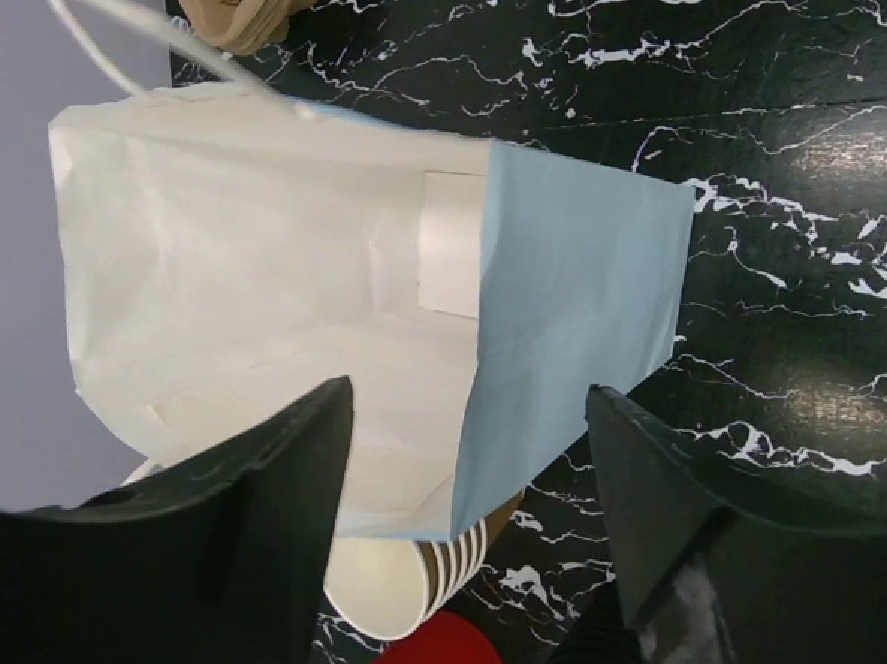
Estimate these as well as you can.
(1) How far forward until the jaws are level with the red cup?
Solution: 2.4cm
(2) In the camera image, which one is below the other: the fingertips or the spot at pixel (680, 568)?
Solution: The spot at pixel (680, 568)
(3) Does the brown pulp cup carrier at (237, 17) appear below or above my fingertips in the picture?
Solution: Above
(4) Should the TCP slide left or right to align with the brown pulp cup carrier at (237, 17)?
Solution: Left
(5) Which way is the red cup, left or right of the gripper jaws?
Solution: Left
